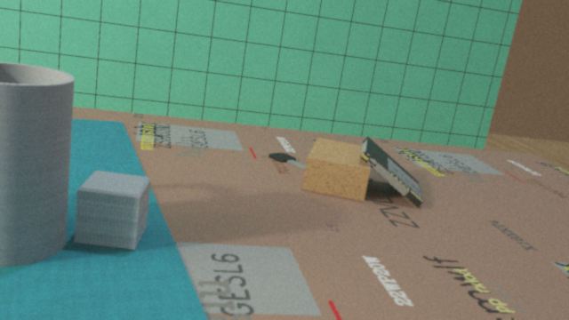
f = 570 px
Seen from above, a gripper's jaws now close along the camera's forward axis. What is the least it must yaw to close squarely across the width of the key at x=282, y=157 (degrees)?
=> Approximately 49°
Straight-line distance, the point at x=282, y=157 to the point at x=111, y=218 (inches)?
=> Approximately 11 inches
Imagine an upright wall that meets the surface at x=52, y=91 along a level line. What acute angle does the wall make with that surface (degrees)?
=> Approximately 0°
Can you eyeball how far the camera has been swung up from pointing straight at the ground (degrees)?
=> Approximately 74°
